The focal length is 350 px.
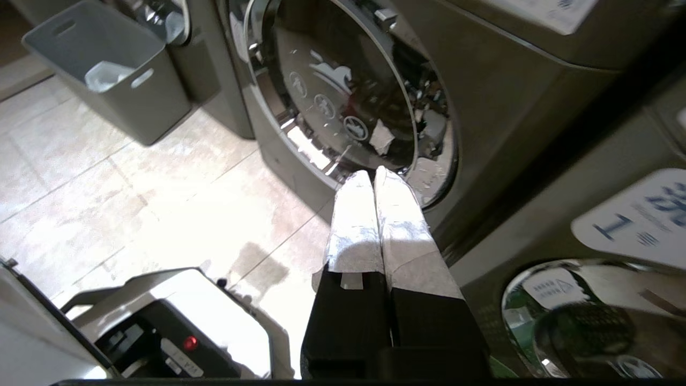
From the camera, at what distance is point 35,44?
3.611ft

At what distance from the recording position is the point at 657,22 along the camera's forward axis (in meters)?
0.266

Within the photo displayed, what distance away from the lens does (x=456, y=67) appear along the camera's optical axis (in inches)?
15.45

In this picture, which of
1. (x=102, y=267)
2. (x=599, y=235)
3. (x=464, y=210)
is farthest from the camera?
(x=102, y=267)

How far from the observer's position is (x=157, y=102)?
1166 millimetres

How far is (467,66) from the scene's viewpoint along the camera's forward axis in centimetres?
38.2

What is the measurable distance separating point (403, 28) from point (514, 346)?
0.640m

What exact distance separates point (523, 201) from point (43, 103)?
1683mm

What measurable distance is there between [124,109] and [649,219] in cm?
126.5

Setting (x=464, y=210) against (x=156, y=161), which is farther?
(x=156, y=161)

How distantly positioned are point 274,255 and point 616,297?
89.1cm

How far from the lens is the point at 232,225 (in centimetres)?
114.9

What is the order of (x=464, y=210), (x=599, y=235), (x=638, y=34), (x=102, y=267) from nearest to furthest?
1. (x=638, y=34)
2. (x=599, y=235)
3. (x=464, y=210)
4. (x=102, y=267)

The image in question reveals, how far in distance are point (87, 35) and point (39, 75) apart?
0.369m

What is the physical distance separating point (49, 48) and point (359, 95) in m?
1.177

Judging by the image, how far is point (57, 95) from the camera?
1.351m

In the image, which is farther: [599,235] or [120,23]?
[120,23]

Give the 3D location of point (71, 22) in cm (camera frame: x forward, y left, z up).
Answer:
(114.7, 90.7, 57.1)

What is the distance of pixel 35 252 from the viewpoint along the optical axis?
3.523 ft

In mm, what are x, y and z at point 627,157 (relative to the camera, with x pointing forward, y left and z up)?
(317, -261, 33)

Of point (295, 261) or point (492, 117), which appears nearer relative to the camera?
point (492, 117)

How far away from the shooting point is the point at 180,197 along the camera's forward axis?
1183 millimetres

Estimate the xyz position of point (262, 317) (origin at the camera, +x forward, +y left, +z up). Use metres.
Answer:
(1.027, 0.242, -0.366)
